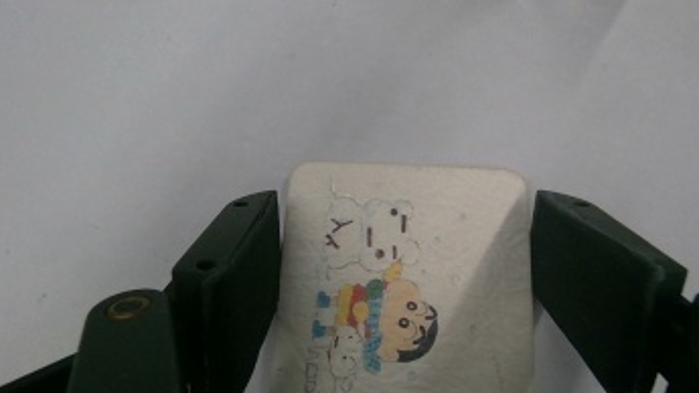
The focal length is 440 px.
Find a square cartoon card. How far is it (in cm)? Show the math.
Pixel: (402, 325)
Edge pixels: (280, 286), (531, 297)
Size in the image = √((531 − 280)² + (297 − 286)²) = 251 px
True size ≈ 5.1 cm
Distance = focal length × true size ÷ size in the image = 440 × 5.1 ÷ 251 = 8.9 cm
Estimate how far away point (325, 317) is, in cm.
8.8
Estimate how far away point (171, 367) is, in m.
0.055
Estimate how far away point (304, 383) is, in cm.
8.6
